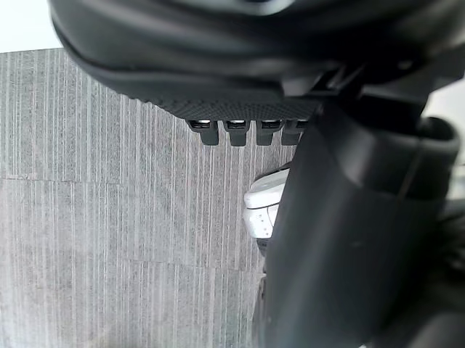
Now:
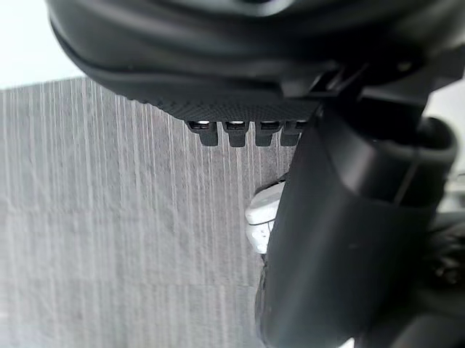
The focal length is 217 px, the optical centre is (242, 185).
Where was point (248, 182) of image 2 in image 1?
[249, 168]
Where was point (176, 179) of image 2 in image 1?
[176, 159]
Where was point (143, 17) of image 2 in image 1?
moved
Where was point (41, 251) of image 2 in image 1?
[36, 218]
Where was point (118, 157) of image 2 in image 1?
[120, 132]
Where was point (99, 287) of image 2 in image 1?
[91, 259]
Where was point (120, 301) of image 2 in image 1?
[110, 275]
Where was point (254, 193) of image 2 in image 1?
[254, 180]
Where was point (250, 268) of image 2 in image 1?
[243, 253]
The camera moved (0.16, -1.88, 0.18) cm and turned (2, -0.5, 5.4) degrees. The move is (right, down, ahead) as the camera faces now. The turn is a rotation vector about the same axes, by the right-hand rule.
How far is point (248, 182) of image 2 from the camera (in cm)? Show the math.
In image 1: (249, 168)
Lens distortion: small
Without the rotation = (249, 168) rotated by (-2, 0.5, -5.4) degrees = (250, 175)
Shift in y = 175 - 182 = -7 px, too small to triangulate
Depth ≈ 62.3 cm
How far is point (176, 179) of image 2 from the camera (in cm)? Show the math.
In image 1: (176, 159)
Lens distortion: small
Without the rotation = (176, 159) rotated by (-2, 0.5, -5.4) degrees = (176, 173)
Shift in y = 173 - 179 = -6 px, too small to triangulate
Depth ≈ 64.4 cm
